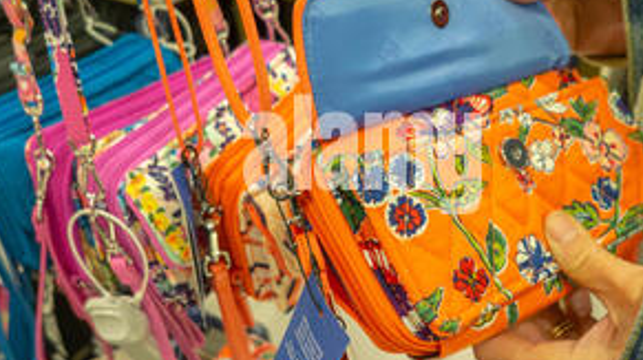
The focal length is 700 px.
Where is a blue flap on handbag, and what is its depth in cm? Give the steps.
Pixel: (418, 45)
Endpoints: (306, 58), (557, 27)
Size in pixels = √((557 - 306)² + (58 - 27)²) = 253 px
Physical size ≈ 14.8 cm
Depth = focal length × physical size / size in pixels = 700 × 14.8 / 253 = 40.9 cm
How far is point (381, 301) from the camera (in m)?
0.38
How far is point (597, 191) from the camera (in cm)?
44.1
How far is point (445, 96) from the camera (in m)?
0.42
